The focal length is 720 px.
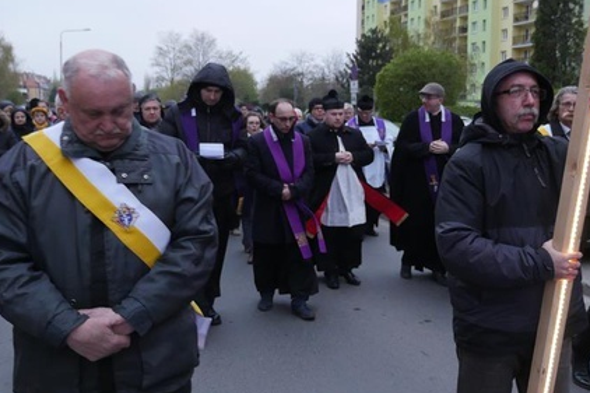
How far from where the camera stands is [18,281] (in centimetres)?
238

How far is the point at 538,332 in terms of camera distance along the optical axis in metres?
2.69

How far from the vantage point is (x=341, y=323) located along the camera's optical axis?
256 inches

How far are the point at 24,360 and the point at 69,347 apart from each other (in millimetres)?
195

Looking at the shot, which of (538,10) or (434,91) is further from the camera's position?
(538,10)

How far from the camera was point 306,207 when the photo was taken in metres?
6.95

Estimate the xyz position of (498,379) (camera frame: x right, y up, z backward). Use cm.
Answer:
(81, -73, -285)

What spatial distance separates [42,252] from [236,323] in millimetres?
4258

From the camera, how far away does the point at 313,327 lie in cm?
640

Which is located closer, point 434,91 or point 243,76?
point 434,91

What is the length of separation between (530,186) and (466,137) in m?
0.33

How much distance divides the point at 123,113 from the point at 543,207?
163cm

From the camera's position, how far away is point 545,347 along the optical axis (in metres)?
2.63

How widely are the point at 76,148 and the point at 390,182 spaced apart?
618cm

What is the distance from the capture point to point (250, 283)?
27.0ft

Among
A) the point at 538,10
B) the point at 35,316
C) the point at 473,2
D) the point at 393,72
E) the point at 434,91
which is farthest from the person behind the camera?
the point at 473,2

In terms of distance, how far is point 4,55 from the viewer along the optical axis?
65.9 meters

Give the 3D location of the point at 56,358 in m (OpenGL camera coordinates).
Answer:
(-0.76, -0.52, -2.45)

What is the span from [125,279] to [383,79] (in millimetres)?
27184

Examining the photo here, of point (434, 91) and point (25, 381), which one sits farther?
point (434, 91)

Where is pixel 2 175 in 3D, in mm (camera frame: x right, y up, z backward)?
(-957, 70, -2493)

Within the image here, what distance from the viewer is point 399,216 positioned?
7571 mm

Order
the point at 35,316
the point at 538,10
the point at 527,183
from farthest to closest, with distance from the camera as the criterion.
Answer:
the point at 538,10 → the point at 527,183 → the point at 35,316
